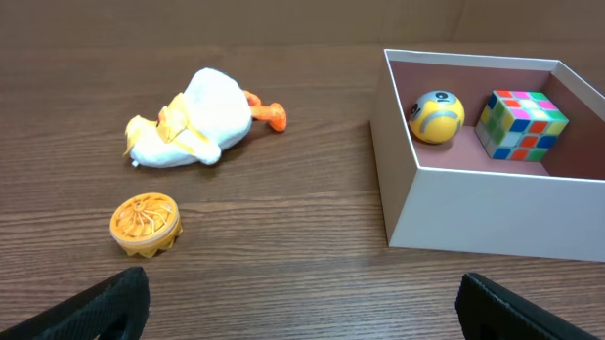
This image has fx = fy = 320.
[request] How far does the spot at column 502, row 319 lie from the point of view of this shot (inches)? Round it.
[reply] It's 3 in away.
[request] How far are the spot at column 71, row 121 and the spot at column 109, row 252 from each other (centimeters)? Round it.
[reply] Looks like 22 cm.
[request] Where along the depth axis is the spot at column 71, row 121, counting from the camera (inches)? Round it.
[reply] 15 in from the camera.
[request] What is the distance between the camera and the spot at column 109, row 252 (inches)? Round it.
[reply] About 10 in from the camera.
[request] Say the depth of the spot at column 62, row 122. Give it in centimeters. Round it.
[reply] The camera is 38 cm from the spot at column 62, row 122.
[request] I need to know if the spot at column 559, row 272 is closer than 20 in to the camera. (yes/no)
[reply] Yes
